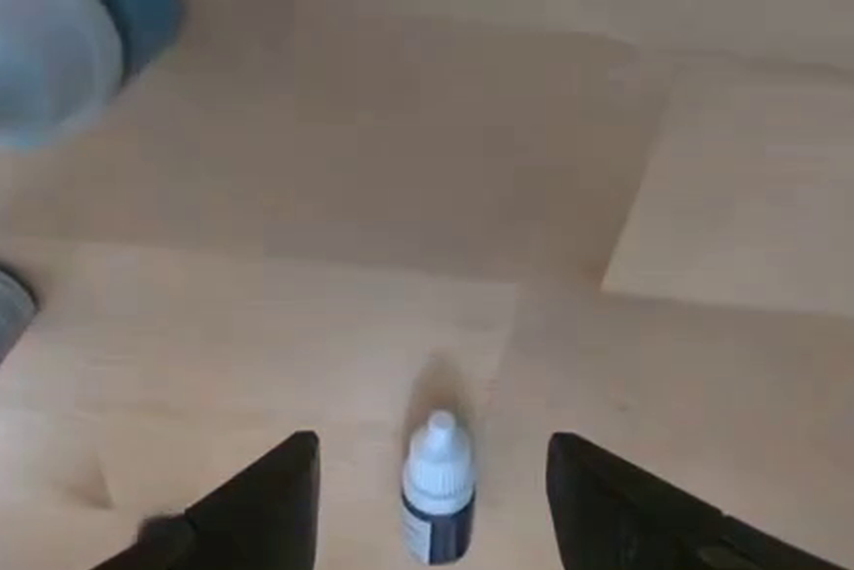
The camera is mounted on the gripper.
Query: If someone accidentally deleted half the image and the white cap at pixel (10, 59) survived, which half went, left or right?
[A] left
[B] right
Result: [B] right
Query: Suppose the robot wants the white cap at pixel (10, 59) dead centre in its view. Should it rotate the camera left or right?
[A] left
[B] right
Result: [A] left
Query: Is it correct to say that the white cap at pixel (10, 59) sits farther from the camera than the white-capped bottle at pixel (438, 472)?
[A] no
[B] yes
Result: [A] no
